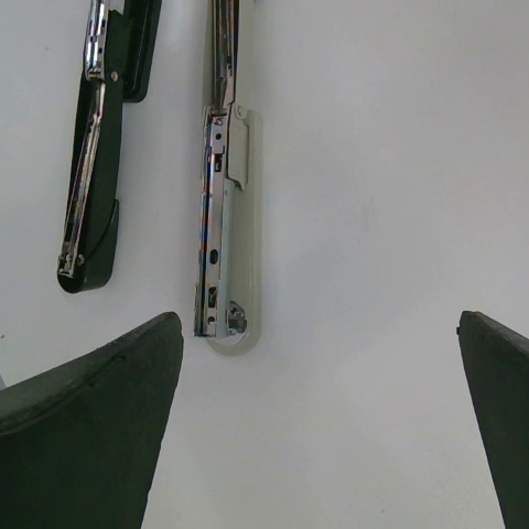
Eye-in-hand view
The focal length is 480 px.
Prompt: Tool tip moves 50 cm along its heading. Still short of the stapler at pixel (119, 32) afterwards? True or false?
Response: false

Prompt: What left-right shift would put the TCP in line with the stapler at pixel (119, 32)?
Response: 12.9 cm left

